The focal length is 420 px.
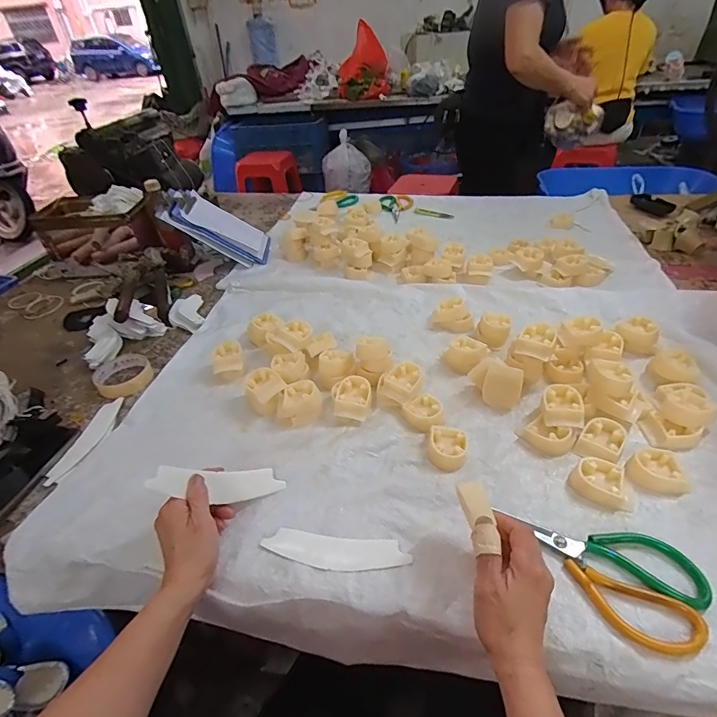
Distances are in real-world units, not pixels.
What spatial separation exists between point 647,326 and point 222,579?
685mm

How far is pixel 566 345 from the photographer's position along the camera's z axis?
62.7cm

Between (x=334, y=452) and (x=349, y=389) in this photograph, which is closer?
(x=334, y=452)

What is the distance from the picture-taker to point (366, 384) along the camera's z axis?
1.908 ft

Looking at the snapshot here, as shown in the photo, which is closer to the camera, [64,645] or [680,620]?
[680,620]

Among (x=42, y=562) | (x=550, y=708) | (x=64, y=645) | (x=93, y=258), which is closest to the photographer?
(x=550, y=708)

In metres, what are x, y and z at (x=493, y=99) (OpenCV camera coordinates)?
(0.512, -0.983, 1.577)

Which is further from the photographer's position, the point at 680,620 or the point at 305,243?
the point at 305,243

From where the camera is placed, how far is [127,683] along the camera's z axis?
0.327 m

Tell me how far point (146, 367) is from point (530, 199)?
118.0 cm

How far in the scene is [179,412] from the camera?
604 millimetres

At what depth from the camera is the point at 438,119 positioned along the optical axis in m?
1.549

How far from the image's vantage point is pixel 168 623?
361mm

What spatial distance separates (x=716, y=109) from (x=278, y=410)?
5.439ft

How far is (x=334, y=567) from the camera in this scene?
16.65 inches

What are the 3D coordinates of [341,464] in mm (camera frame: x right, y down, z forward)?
(-21, 132, 515)

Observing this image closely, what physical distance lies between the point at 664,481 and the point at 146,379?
2.350 ft

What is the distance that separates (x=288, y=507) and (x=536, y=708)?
0.285 meters

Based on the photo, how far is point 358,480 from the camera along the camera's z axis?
49.9 cm

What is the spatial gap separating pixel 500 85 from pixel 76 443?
5.739ft

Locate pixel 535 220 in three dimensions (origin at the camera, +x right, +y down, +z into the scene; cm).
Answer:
(49.9, -38.8, 116.8)

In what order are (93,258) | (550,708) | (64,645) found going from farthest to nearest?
(93,258) → (64,645) → (550,708)

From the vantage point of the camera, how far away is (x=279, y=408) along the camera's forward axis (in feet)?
1.902
